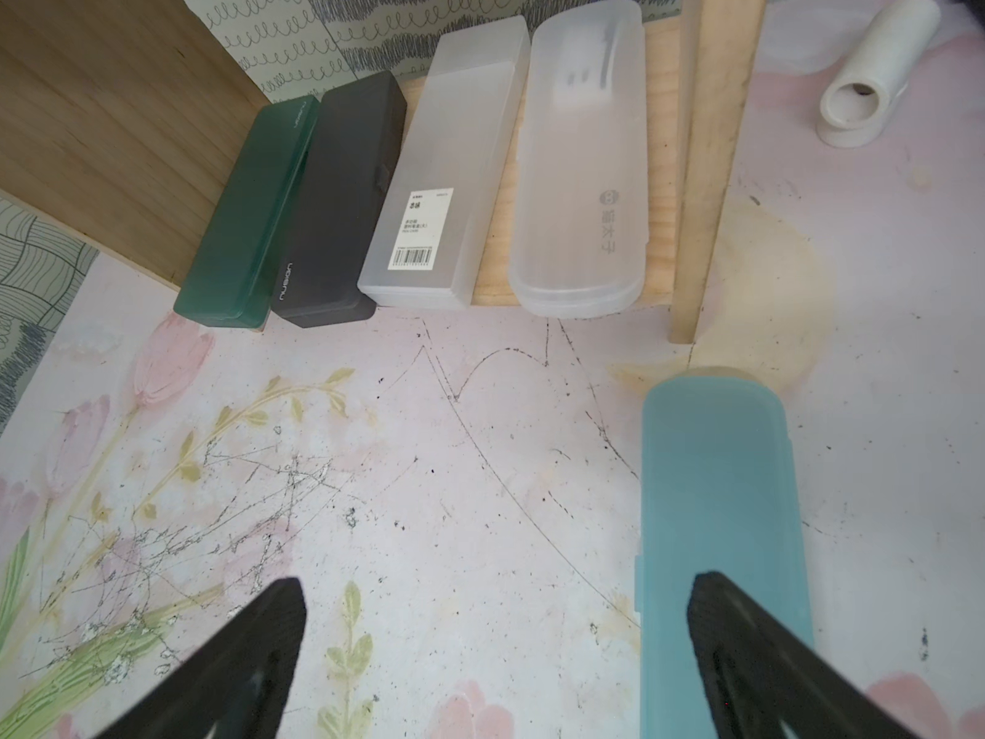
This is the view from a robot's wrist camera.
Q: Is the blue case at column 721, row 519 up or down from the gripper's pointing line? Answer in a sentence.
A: For pointing at the blue case at column 721, row 519, the required vertical shift in the gripper frame is down.
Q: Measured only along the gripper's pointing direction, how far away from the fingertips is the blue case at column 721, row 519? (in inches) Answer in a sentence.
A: In the gripper's forward direction, the gap from the tips to the blue case at column 721, row 519 measures 3.9 inches.
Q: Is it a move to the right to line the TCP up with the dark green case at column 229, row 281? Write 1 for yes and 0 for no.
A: 0
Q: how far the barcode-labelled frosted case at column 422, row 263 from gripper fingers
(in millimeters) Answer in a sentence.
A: Measured from the fingertips, the barcode-labelled frosted case at column 422, row 263 is 190 millimeters away.
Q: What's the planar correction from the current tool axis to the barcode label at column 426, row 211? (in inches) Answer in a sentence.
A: Aligning the claw with the barcode label at column 426, row 211 in the end effector's frame takes 1.7 inches to the left and 2.0 inches up.
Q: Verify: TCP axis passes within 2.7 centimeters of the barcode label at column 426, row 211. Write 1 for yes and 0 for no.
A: 0
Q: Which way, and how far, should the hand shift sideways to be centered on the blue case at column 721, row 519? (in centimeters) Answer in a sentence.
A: The side-to-side move that centers the gripper on the blue case at column 721, row 519 is 11.9 centimeters to the right.
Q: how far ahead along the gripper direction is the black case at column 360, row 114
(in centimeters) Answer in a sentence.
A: In the pointing direction, the distance still to close between the jaws and the black case at column 360, row 114 is 30.2 centimeters.
